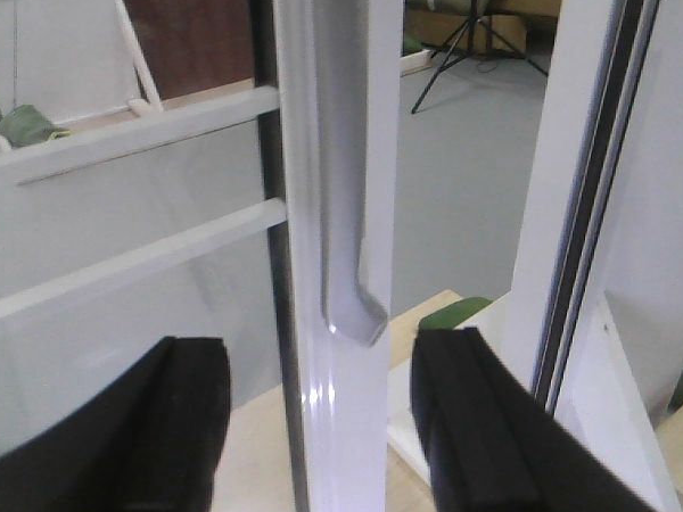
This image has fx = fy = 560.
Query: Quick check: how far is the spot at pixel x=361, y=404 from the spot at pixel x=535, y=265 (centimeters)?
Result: 33.2
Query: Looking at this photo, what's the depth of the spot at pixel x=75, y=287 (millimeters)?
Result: 271
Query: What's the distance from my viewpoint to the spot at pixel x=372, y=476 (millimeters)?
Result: 479
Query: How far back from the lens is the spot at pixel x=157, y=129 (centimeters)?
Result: 25.5
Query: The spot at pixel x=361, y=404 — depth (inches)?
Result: 16.7
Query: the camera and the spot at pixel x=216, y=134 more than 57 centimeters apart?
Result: No
